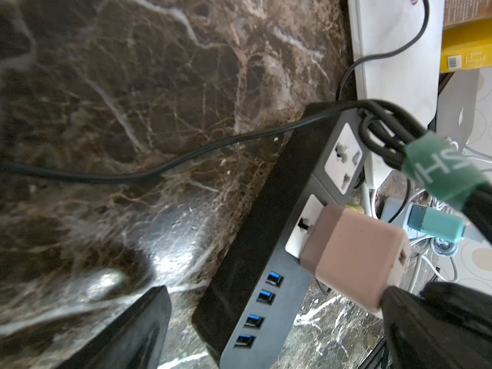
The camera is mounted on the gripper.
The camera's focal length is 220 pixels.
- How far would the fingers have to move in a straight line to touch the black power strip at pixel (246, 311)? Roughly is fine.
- Measured from the fingertips, the black power strip at pixel (246, 311) is 2cm away.
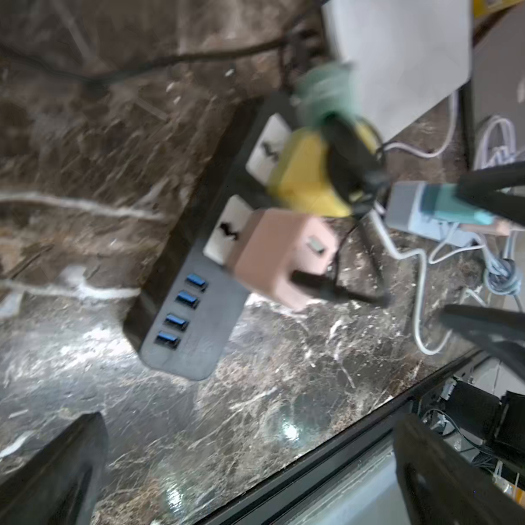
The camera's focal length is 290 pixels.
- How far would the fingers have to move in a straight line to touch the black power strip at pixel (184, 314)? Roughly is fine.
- Measured from the fingertips, the black power strip at pixel (184, 314) is 7cm away.
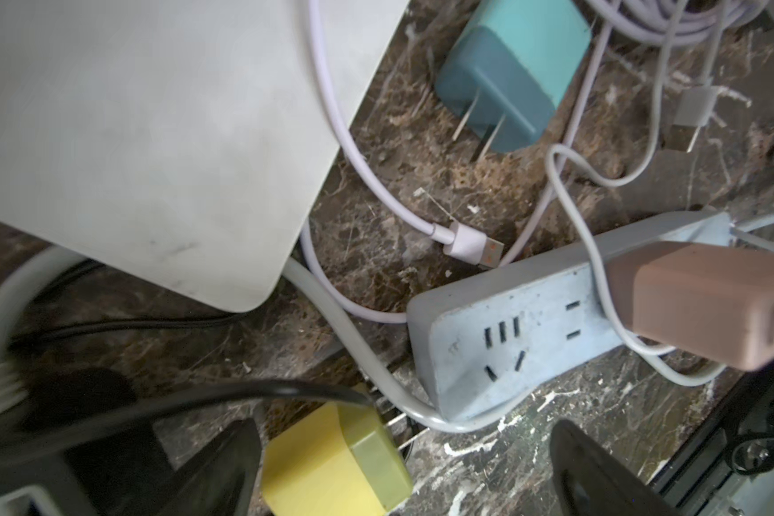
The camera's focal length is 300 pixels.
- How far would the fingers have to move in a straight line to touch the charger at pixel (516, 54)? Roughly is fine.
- Measured from the fingertips, the charger at pixel (516, 54) is 12cm away.
